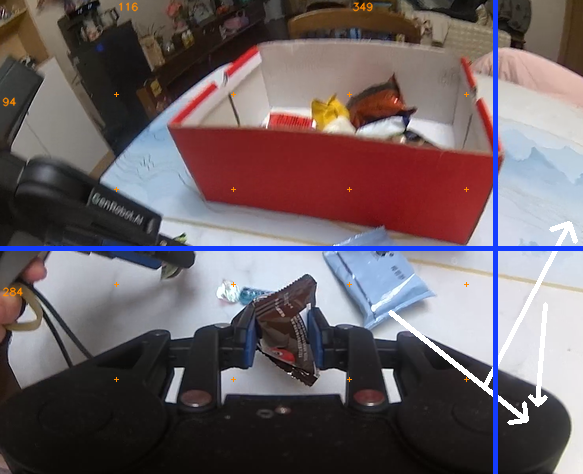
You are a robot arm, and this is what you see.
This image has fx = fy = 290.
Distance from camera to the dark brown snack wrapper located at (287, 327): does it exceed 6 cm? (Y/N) Y
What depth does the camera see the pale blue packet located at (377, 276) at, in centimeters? 22.3
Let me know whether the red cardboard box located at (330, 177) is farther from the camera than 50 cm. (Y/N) N
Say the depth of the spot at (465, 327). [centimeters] 20.0
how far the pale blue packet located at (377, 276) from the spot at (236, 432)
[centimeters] 19.4
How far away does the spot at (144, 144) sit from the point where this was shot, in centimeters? 45.4
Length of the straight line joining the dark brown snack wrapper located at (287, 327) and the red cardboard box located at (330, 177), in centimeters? 14.0
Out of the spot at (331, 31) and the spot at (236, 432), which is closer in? spot at (236, 432)
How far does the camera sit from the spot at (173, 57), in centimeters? 225.3
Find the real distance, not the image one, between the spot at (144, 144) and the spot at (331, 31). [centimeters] 79.1
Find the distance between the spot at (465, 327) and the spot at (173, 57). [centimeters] 299.3
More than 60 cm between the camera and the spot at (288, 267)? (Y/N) N
